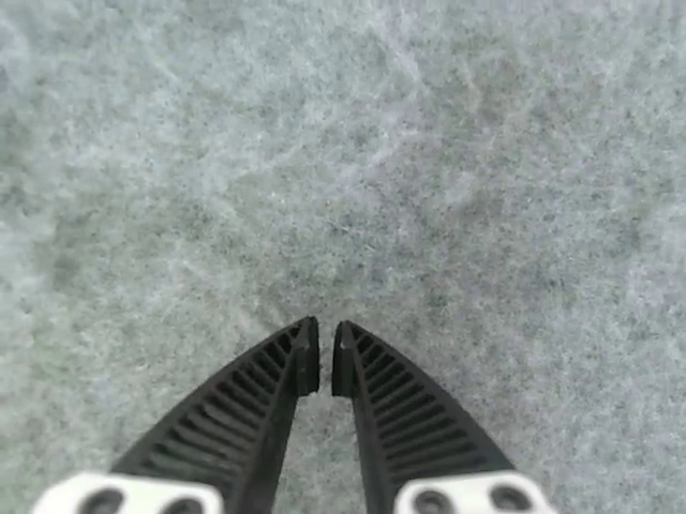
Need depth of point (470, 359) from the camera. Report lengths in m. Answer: 0.145 meters
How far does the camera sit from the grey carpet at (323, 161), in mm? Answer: 145 millimeters
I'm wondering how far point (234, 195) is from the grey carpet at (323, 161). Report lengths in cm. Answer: 2.8 centimeters
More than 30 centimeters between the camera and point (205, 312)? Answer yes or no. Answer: no
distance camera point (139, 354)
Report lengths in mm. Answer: 134 millimeters
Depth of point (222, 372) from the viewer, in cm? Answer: 10.3 centimeters
